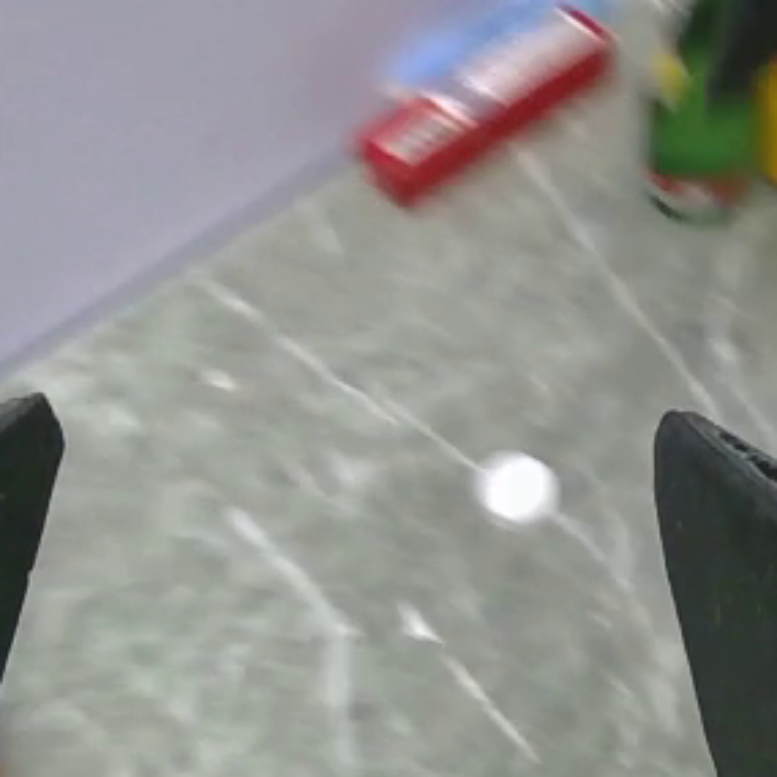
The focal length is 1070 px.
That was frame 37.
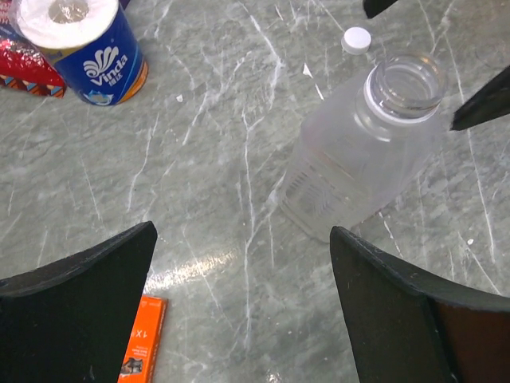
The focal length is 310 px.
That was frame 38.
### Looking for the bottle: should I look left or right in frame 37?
Right

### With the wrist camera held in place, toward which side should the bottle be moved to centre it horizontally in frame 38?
Left

